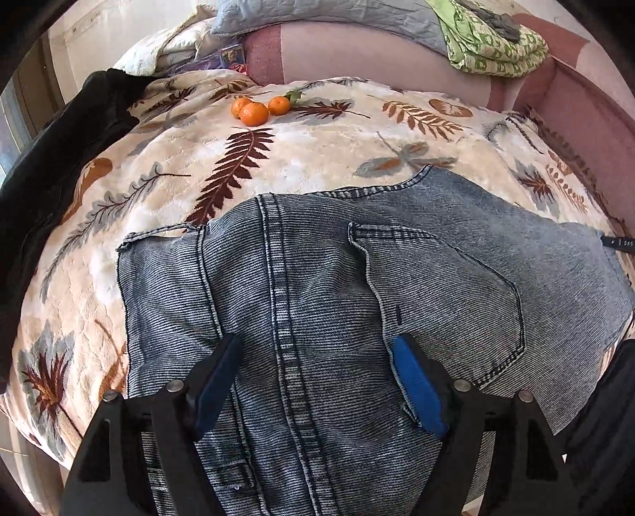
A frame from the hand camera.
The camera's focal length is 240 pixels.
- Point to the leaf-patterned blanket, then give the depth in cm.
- (317, 158), 24 cm
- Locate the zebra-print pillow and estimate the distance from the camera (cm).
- Not visible.
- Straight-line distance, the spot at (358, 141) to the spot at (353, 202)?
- 15 cm.
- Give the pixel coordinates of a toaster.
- Not in the image.
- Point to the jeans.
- (317, 285)
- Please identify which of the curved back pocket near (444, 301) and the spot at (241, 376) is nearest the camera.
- The spot at (241, 376).
